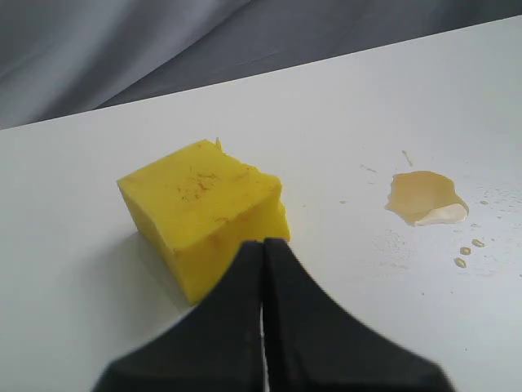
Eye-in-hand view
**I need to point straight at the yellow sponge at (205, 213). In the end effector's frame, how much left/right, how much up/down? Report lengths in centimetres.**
left by 4.3 centimeters; down by 6.2 centimeters

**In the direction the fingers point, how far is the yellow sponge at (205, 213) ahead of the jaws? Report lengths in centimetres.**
17.8 centimeters

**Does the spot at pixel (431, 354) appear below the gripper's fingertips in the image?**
yes

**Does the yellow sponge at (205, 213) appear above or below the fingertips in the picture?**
above

